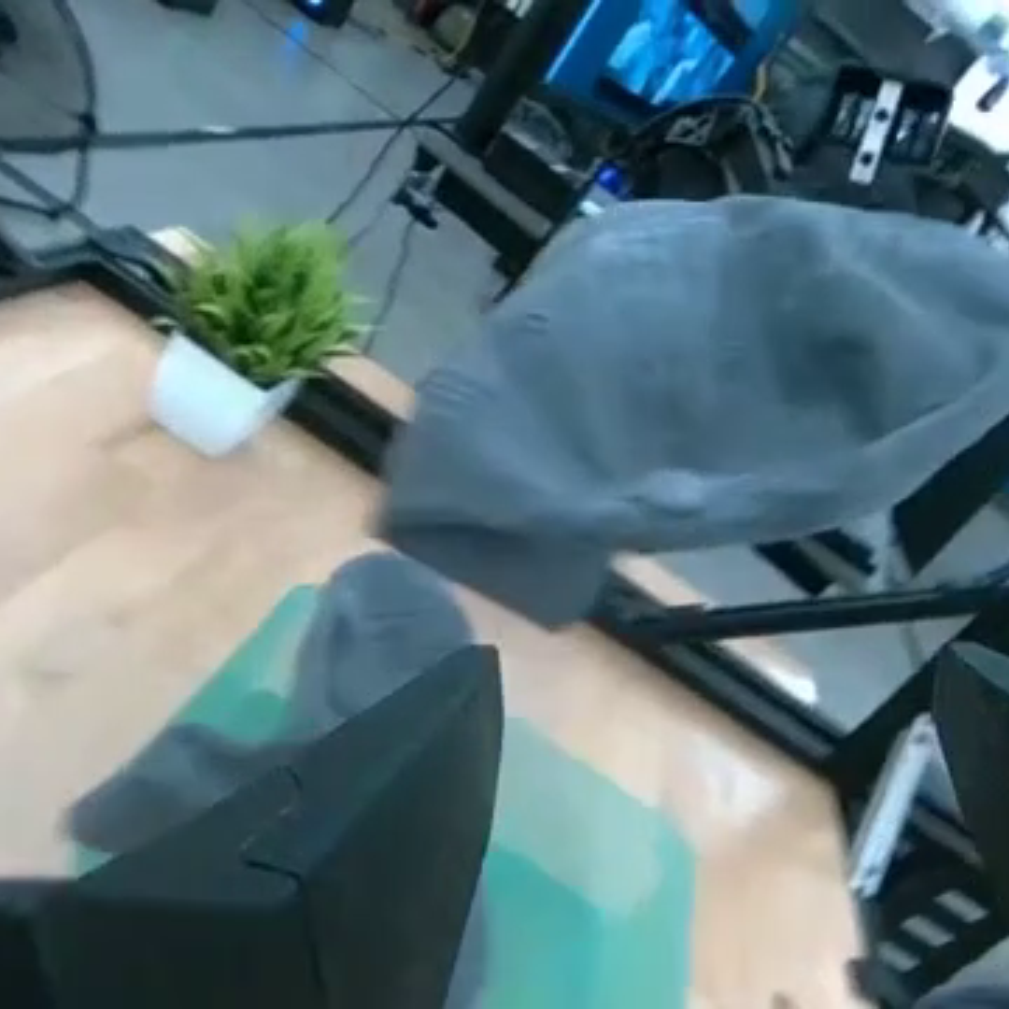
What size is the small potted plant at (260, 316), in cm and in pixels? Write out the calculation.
True size ≈ 16.3 cm
Edge pixels: (152, 412), (343, 243)
Apparent size = sqrt((343 - 152)^2 + (412 - 243)^2) = 255 px
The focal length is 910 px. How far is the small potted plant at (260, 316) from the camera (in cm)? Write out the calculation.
Depth = focal length * true size / apparent size = 910 * 16.3 / 255 = 58.2 cm
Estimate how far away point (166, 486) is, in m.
0.546
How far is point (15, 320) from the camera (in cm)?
56.7
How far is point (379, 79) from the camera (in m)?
5.545
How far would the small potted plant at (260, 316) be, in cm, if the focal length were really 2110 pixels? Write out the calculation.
Depth = focal length * true size / apparent size = 2110 * 16.3 / 255 = 134.9 cm
